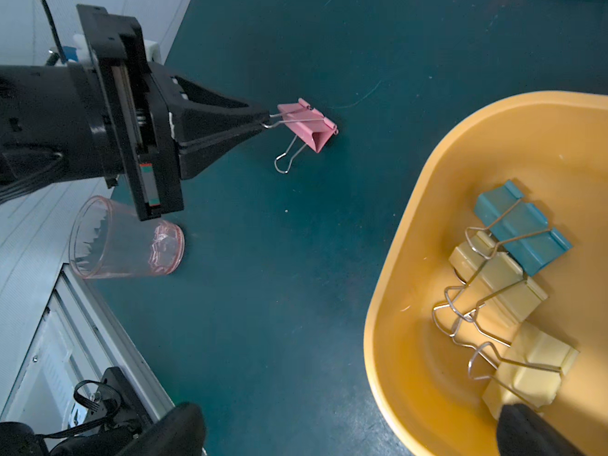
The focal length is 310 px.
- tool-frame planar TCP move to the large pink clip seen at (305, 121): Left: 3.3 cm, up: 5.9 cm.
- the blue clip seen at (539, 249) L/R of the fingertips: Right.
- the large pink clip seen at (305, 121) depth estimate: 27.2 cm.
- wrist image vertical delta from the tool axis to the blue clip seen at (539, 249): Up: 0.8 cm.
